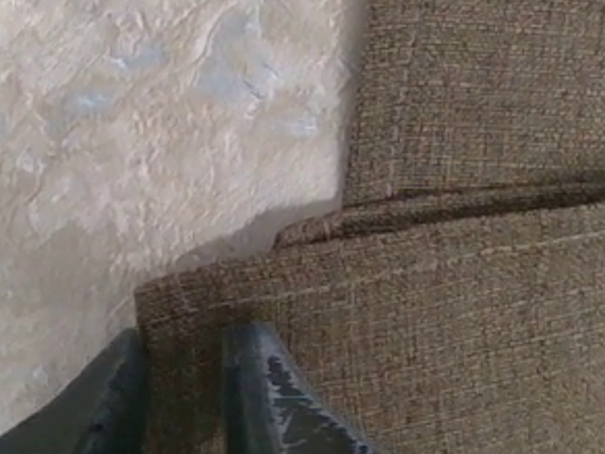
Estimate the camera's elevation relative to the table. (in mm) about 148 mm
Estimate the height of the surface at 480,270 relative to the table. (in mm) about 0 mm
